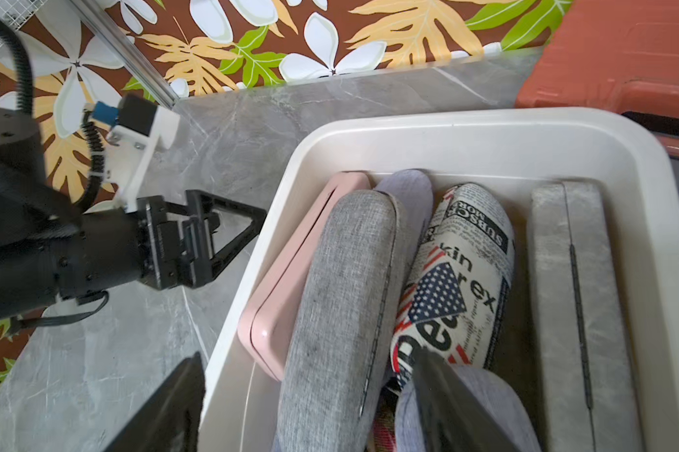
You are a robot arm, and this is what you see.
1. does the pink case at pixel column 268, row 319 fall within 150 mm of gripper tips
Yes.
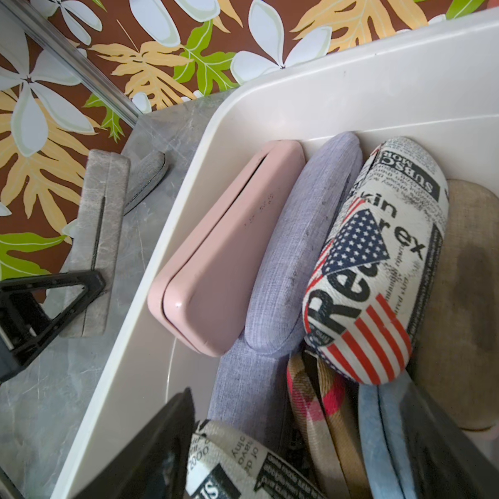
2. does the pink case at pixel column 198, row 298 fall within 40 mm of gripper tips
No.
